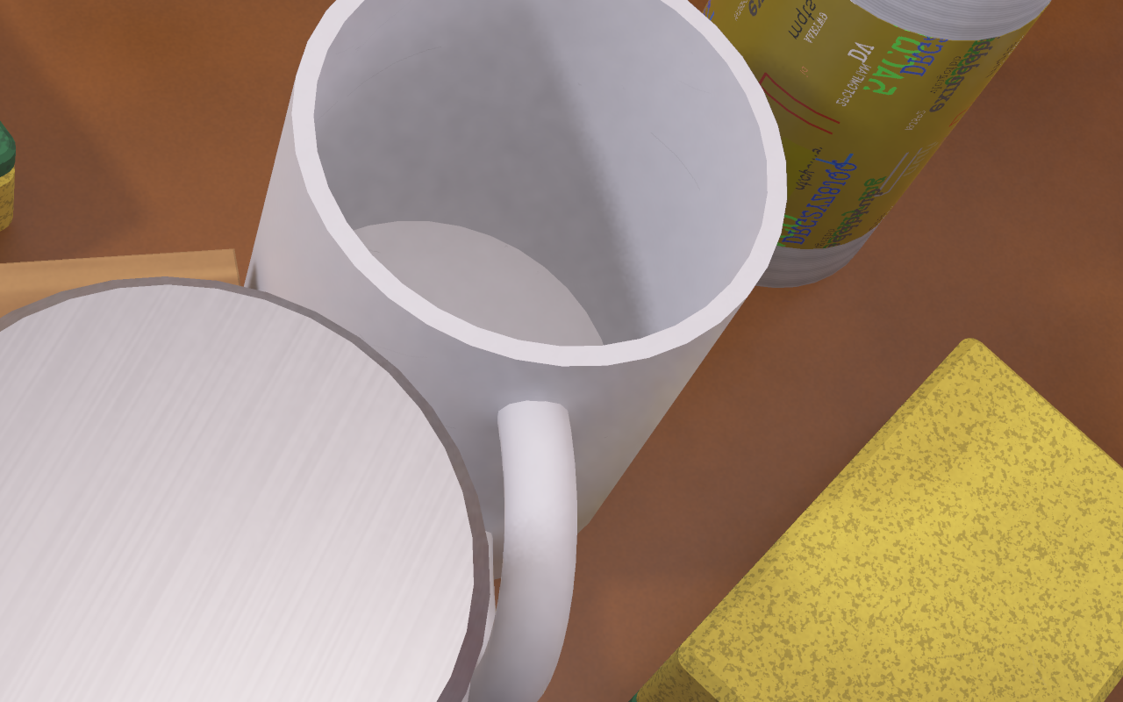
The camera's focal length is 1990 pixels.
What depth does the camera see the spot at <320, 139> at?
Roughly 31.3 centimetres.
Distance of the mug at <526, 236> from the lens?
I'd estimate 36.1 centimetres.
How much further from the lens than the spot at <444, 413> is the spot at <578, 244>?
About 7.3 centimetres.
